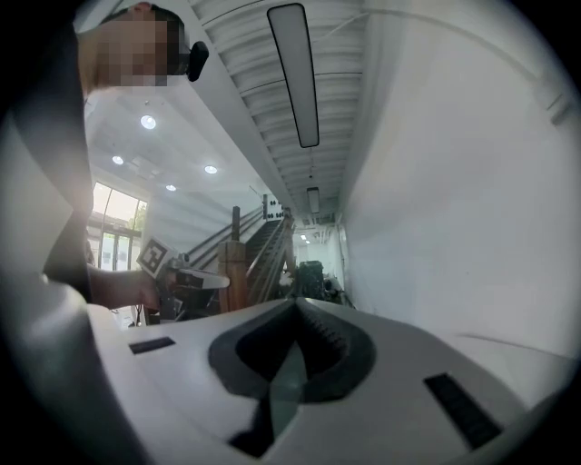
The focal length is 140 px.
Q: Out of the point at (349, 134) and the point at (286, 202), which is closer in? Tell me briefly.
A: The point at (349, 134), I think.
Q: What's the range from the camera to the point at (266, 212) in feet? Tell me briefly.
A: Looks like 19.9 ft.
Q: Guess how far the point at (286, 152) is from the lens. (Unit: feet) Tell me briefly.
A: About 6.0 ft from the camera.
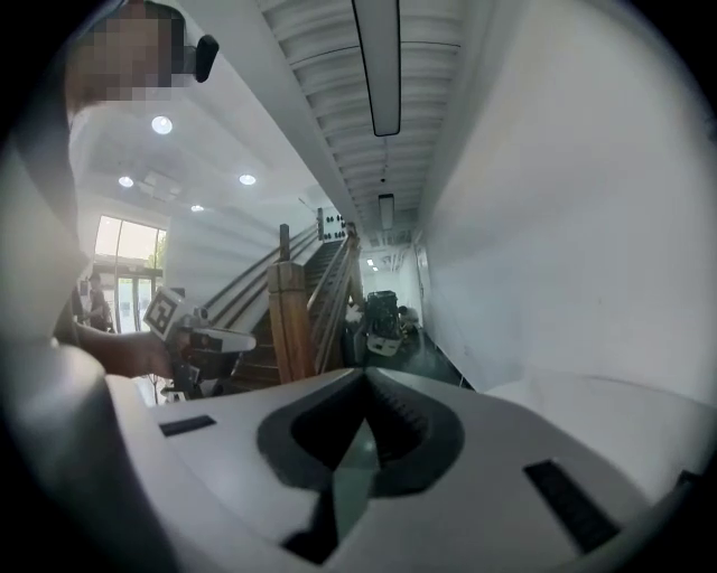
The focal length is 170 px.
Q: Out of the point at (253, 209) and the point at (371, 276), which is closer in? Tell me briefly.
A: The point at (253, 209), I think.
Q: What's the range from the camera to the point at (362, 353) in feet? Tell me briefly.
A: Looks like 8.0 ft.
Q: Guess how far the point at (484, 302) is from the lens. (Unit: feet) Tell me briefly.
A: About 3.8 ft from the camera.
